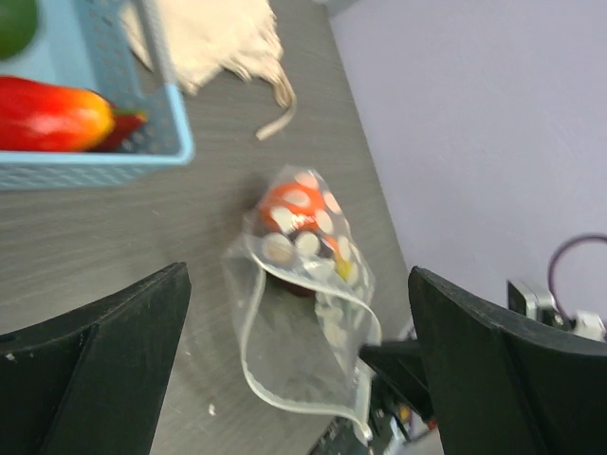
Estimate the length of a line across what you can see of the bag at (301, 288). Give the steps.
Actual size ≈ 26.3 cm
Endpoints: (279, 173), (325, 413)
Apparent size = √((325 - 279)² + (413 - 173)²) = 244 px
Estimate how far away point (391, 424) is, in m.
0.586
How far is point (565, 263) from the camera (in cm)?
71.2
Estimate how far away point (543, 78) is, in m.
0.681
